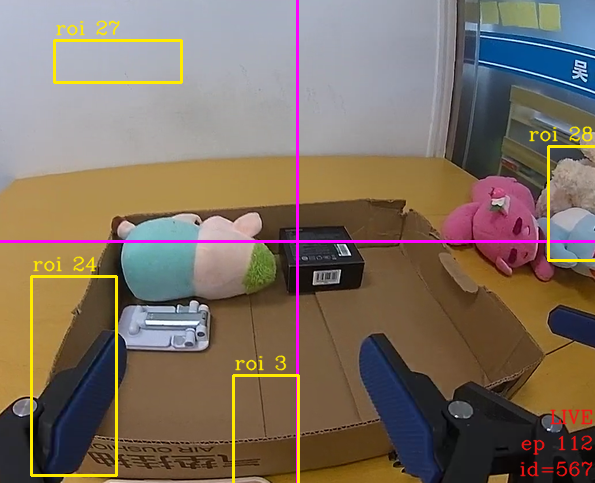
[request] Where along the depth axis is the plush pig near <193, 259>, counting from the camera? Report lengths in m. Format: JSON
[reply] {"value_m": 0.390}
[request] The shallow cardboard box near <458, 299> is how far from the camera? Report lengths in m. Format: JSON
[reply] {"value_m": 0.421}
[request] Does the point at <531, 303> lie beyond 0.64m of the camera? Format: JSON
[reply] {"value": false}
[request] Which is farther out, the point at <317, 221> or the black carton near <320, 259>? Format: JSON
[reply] {"value": "point at <317, 221>"}
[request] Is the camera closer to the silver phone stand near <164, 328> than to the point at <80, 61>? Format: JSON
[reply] {"value": true}
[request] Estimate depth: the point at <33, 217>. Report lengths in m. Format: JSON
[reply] {"value_m": 0.610}
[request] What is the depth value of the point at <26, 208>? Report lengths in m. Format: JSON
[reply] {"value_m": 0.645}
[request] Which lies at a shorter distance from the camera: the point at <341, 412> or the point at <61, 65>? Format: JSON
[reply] {"value": "point at <341, 412>"}
